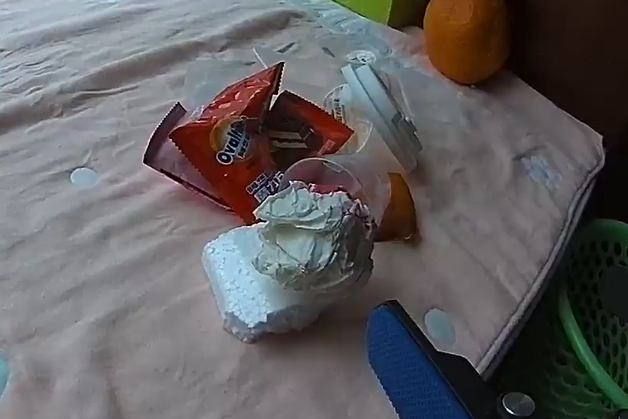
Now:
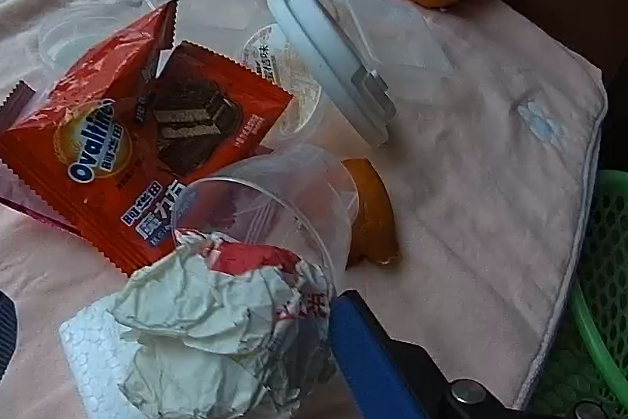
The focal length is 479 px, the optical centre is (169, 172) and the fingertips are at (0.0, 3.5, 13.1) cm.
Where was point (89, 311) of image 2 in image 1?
[227, 234]
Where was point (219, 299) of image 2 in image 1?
[315, 204]
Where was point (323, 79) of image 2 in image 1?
[375, 121]
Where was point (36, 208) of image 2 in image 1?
[189, 179]
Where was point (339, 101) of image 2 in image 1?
[385, 135]
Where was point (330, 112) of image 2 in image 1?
[378, 142]
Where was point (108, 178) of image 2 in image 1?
[241, 162]
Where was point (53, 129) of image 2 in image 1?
[210, 129]
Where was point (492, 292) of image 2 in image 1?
[484, 269]
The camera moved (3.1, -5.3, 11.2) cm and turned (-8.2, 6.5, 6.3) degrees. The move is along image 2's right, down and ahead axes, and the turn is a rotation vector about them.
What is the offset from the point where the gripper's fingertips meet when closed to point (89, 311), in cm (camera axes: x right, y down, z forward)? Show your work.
Same point in image 1: (227, 234)
Lens distortion: small
Without the rotation = (227, 234) rotated by (8.2, -6.5, -6.3) degrees = (175, 161)
Disparity in y = 161 - 311 = -150 px
Pixels from centre = 161 - 172 = -11 px
Depth = (focal length · move down - pixels from centre · move ahead) / disparity = (479 · (-5.3) - (-11) · 11.2) / (-150) = (-2538.7 - (-123.2)) / (-150) = -2415.5 / (-150) = 16.1 cm
Right of the camera ≈ -2.8 cm
Down from the camera ≈ 4.9 cm
From the fingertips = (right, down, depth) - fingertips = (-2.8, 4.9, 16.1) - (0.0, 3.5, 13.1) = (-2.8, 1.4, 3.0) cm
Between the fingers? no
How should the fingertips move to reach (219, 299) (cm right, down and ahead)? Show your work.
Same point in image 1: (315, 204)
Lens distortion: small
Without the rotation = (315, 204) rotated by (8.2, -6.5, -6.3) degrees = (257, 123)
Disparity in y = 123 - 299 = -176 px
Pixels from centre = 123 - 172 = -49 px
Depth = (focal length · move down - pixels from centre · move ahead) / disparity = (479 · (-5.3) - (-49) · 11.2) / (-176) = (-2538.7 - (-548.8)) / (-176) = -1989.9 / (-176) = 11.3 cm
Right of the camera = (x - centre x) · depth / focal length = (219 - 169) · 11.3 / 479 = 1.2 cm
Down from the camera = (y - centre y) · depth / focal length = (299 - 172) · 11.3 / 479 = 3.0 cm
From the fingertips = (right, down, depth) - fingertips = (1.2, 3.0, 11.3) - (0.0, 3.5, 13.1) = (1.2, -0.5, -1.8) cm
Between the fingers? yes
